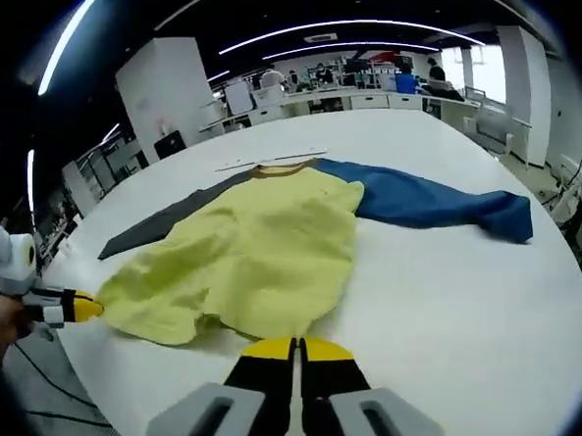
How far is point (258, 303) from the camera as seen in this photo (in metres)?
0.151

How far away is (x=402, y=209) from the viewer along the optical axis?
22.9 centimetres

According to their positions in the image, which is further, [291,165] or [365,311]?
[291,165]

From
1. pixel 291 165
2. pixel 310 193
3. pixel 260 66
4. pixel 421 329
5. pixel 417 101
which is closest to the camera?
pixel 421 329

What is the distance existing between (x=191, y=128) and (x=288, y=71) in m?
4.525

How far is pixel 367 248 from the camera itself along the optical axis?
20.2 centimetres

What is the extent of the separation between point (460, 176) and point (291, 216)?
0.318 m

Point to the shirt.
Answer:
(253, 254)

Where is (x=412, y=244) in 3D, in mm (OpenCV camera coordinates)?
(128, 25, 190)

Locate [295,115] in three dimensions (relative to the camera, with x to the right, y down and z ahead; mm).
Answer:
(60, -1390, 2539)

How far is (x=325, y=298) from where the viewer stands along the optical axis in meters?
0.151

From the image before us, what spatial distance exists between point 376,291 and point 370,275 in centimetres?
1.8

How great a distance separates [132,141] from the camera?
245.6cm

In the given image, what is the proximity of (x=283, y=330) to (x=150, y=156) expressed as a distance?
331.2cm

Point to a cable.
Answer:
(50, 382)

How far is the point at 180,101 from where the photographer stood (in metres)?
2.145

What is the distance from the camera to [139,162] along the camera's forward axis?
2656 millimetres

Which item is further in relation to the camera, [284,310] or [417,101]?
[417,101]

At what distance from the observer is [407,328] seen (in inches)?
4.91
